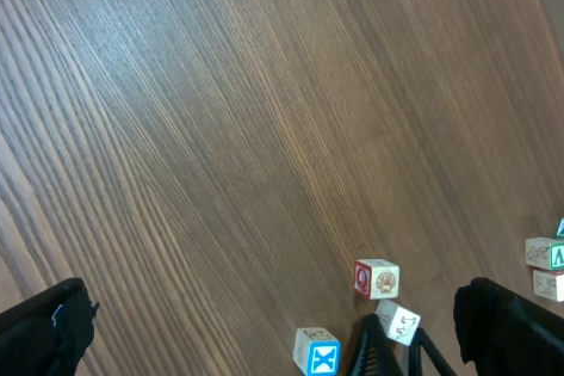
[request] If the pale cube at pixel (553, 282) were picked up and set down at the blue-faced cube at pixel (317, 352), which way would it have moved across the image: left or right?
[reply] left
[request] What horizontal direction, left or right, takes the pale cube at pixel (553, 282) to the horse cube at pixel (378, 273) in this picture?
[reply] left
[request] On the screen, to get to the blue-faced cube at pixel (317, 352), which vertical direction does the pale cube at pixel (553, 282) need to take?
[reply] down
[request] In the wrist camera image, which vertical direction is the horse cube at pixel (378, 273) from the blue-faced cube at pixel (317, 352)? Reply with down or up.
[reply] up
[request] Is the measured width of the horse cube at pixel (378, 273) below 2.3 centimeters? Return a boolean.
[reply] false
